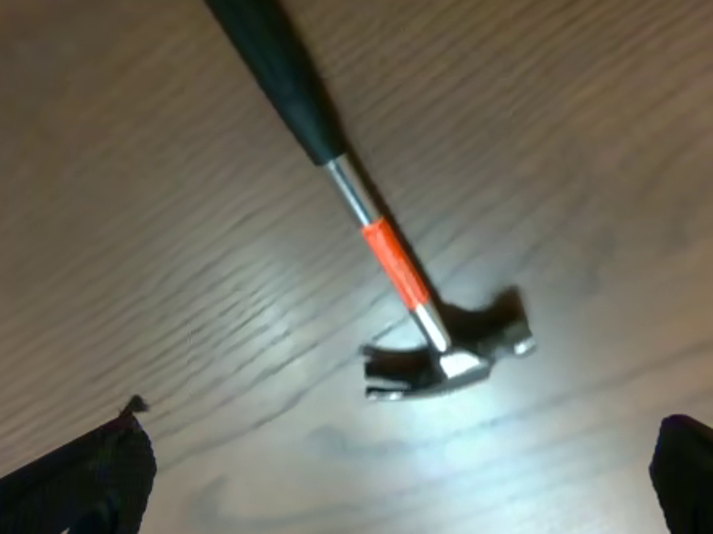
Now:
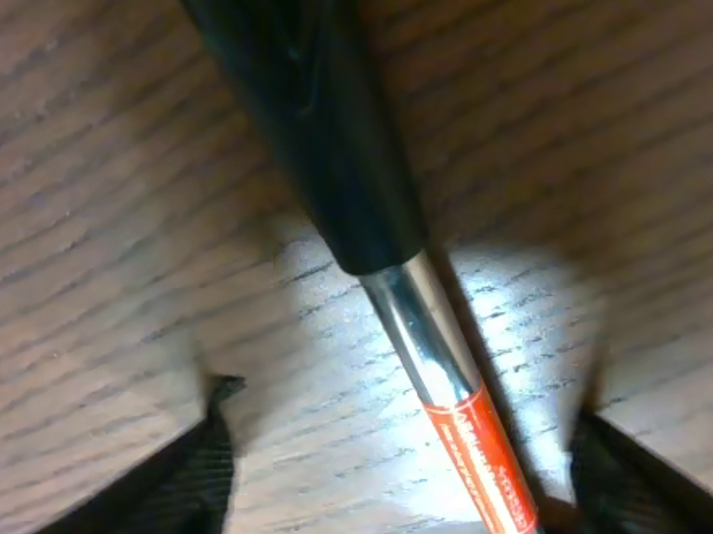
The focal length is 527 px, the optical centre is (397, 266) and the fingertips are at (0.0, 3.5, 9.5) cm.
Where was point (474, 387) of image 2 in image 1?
[376, 216]
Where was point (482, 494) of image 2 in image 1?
[395, 276]
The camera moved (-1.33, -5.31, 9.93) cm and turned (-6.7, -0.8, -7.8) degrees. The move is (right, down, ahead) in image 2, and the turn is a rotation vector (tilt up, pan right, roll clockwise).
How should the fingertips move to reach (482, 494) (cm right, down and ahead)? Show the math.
Match in image 1: (395, 276)
Lens distortion: small
Without the rotation = (395, 276) rotated by (6.7, 0.8, 7.8) degrees = (405, 215)
Parallax in y = 215 - 494 = -279 px
Pixels from centre = 215 - 266 = -51 px
Depth = (focal length * move down - pixels from centre * move ahead) / parallax = (527 * (-5.31) - (-51) * 9.93) / (-279) = (-2798.37 - (-506.43)) / (-279) = -2291.94 / (-279) = 8.2 cm
Right of the camera = (x - centre x) * depth / focal length = (482 - 397) * 8.2 / 527 = 1.3 cm
Down from the camera = (y - centre y) * depth / focal length = (494 - 266) * 8.2 / 527 = 3.5 cm
From the fingertips = (right, down, depth) - fingertips = (1.3, 3.5, 8.2) - (0.0, 3.5, 9.5) = (1.3, 0.0, -1.3) cm
Would the fingertips close on that exact spot? yes
